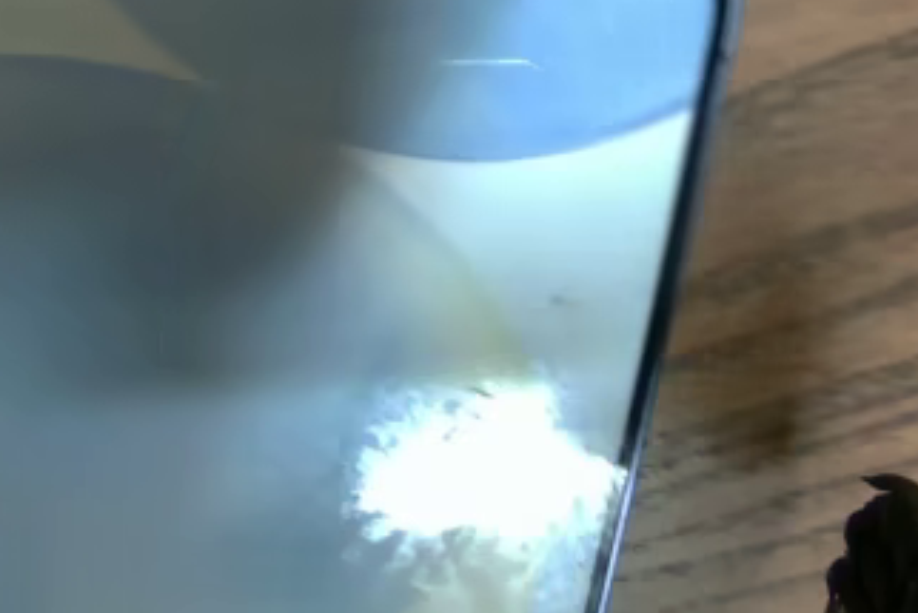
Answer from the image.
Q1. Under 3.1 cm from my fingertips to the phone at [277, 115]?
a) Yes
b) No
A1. b)

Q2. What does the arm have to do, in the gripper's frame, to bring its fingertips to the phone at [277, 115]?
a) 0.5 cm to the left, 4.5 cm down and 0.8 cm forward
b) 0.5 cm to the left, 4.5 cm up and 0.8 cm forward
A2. b)

